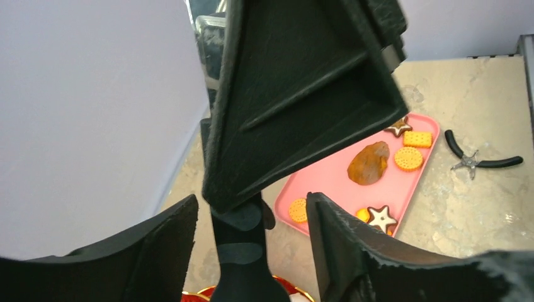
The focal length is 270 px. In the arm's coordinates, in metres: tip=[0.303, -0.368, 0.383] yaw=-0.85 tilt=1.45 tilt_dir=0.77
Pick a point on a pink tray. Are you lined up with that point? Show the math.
Pink tray: at (321, 177)
Where the gripper would land if lowered vertically: (351, 292)
Gap right in the image: about -0.024 m
Gap up in the image: about 0.207 m
Image right, in the arm's axes = (cos(yaw), sin(yaw)) = (cos(-0.85), sin(-0.85)) = (0.660, -0.751)
Image up, in the arm's axes = (-sin(yaw), cos(yaw)) = (0.751, 0.660)
Move = gap right * image right + gap up * image up = -0.024 * (0.660, -0.751) + 0.207 * (0.751, 0.660) = (0.140, 0.155) m
New position = tip + move = (0.303, -0.368) + (0.140, 0.155) = (0.443, -0.213) m
Length of the move = sqrt(0.140^2 + 0.155^2) = 0.209 m
Lined up (within 0.02 m)? 0.209 >= 0.02, so no
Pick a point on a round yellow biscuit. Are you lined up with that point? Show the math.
Round yellow biscuit: at (409, 156)
Where the gripper would land if lowered vertically: (351, 292)
Gap right in the image: about 0.140 m
Gap up in the image: about 0.211 m
Image right, in the arm's axes = (cos(yaw), sin(yaw)) = (cos(-0.85), sin(-0.85)) = (0.660, -0.751)
Image up, in the arm's axes = (-sin(yaw), cos(yaw)) = (0.751, 0.660)
Move = gap right * image right + gap up * image up = 0.140 * (0.660, -0.751) + 0.211 * (0.751, 0.660) = (0.251, 0.034) m
New position = tip + move = (0.303, -0.368) + (0.251, 0.034) = (0.554, -0.334) m
Length of the move = sqrt(0.251^2 + 0.034^2) = 0.253 m
Lined up (within 0.02 m)? 0.253 >= 0.02, so no
